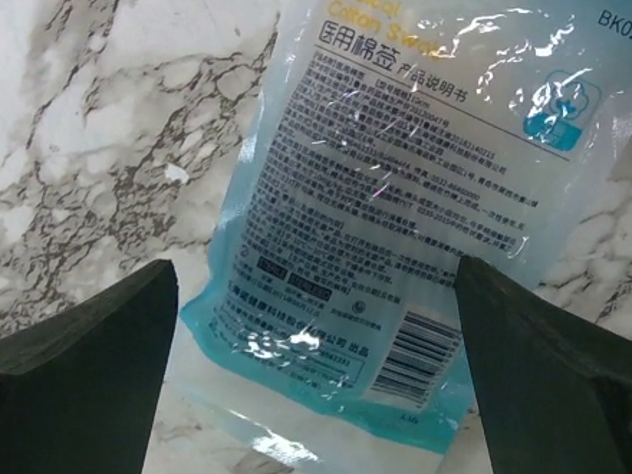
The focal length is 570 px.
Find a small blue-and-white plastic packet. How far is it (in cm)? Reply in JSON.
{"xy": [493, 16], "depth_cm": 14.2}
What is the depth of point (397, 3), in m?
0.148
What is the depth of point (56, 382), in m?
0.087
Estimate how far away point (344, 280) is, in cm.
15.4
